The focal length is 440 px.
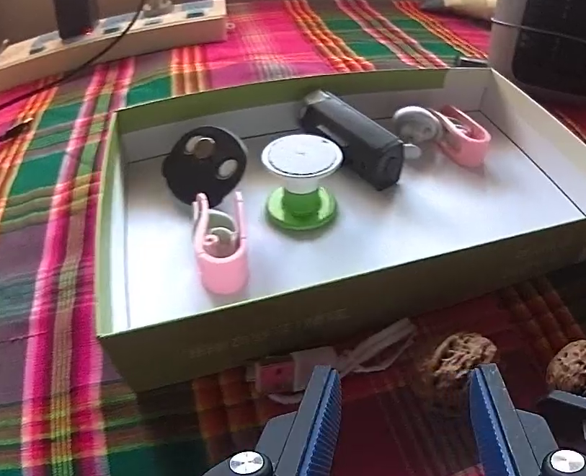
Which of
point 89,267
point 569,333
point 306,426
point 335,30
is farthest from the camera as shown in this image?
point 335,30

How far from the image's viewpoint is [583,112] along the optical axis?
30.6 centimetres

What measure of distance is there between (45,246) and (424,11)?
488 mm

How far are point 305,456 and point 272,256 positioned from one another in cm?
11.6

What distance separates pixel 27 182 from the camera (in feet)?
0.795

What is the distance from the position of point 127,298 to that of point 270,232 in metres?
0.070

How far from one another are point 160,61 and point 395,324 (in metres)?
0.317

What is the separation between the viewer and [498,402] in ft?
0.288

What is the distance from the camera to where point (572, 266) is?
0.603 feet

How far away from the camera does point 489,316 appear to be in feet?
0.547

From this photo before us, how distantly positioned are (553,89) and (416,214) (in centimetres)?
19.6

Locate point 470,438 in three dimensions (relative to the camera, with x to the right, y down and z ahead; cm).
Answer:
(5.8, 6.8, 13.1)

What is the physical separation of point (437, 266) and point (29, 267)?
0.189 metres

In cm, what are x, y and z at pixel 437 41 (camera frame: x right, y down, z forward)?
(13.6, -20.3, 40.4)

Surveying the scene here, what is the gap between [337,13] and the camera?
459 millimetres

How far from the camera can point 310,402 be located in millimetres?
99

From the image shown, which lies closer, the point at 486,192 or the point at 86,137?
the point at 486,192

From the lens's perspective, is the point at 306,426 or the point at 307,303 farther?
the point at 307,303

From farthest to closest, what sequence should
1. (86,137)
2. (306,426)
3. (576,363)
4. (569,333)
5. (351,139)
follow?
1. (86,137)
2. (351,139)
3. (569,333)
4. (576,363)
5. (306,426)

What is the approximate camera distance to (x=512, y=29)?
277mm

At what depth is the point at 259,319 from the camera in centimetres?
13.7

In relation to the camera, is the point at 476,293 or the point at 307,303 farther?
the point at 476,293

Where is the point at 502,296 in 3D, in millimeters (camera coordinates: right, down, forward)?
(89, 25, 174)
